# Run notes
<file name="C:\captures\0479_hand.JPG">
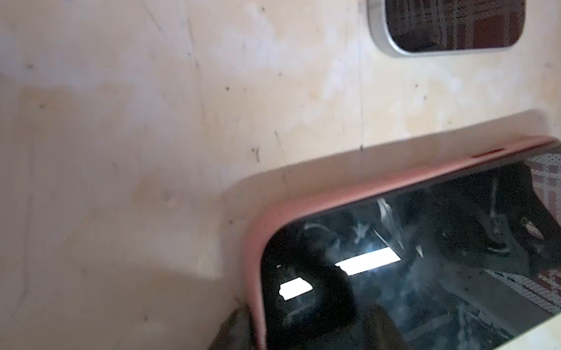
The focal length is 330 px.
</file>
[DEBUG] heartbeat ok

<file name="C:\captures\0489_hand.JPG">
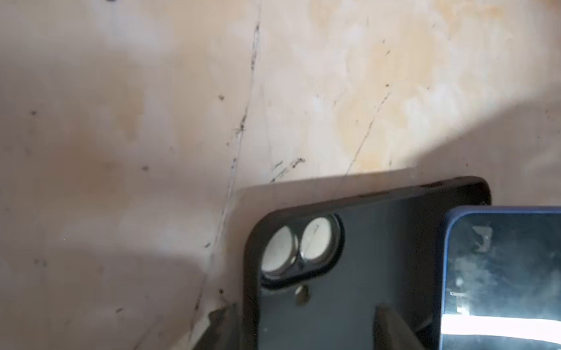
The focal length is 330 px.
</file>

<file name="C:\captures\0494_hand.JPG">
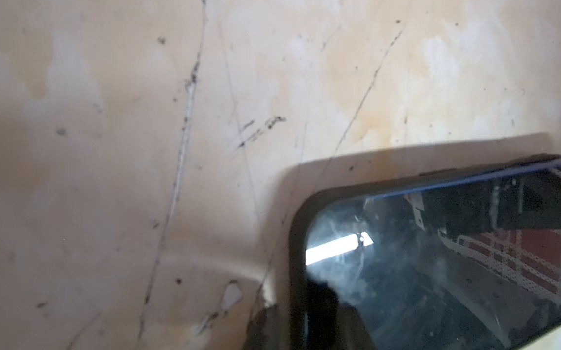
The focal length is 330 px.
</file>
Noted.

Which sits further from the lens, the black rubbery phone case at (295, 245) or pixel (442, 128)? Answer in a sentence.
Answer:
The more distant is pixel (442, 128).
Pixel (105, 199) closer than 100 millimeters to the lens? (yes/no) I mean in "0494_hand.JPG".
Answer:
yes
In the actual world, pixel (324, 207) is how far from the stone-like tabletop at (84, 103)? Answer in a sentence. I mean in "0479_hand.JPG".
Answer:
They're about 65 millimeters apart.
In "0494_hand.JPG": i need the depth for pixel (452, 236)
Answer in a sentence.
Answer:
I'd say 113 millimeters.
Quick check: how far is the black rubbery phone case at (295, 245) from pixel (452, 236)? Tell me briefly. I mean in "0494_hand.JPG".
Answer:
Around 57 millimeters, point to point.
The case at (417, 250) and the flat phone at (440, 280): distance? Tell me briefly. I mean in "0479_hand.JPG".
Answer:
Approximately 17 millimeters.
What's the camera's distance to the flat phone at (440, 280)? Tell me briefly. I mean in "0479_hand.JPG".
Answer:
Depth: 117 millimeters.
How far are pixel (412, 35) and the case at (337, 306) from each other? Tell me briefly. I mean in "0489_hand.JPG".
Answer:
About 119 millimeters.
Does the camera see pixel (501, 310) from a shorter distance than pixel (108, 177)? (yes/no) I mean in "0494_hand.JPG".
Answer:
no
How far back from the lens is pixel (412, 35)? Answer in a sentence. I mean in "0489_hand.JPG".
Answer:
I'd estimate 150 millimeters.
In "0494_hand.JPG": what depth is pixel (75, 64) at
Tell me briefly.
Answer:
77 millimeters, roughly.
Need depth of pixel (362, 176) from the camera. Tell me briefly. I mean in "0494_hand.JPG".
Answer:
Maybe 112 millimeters.
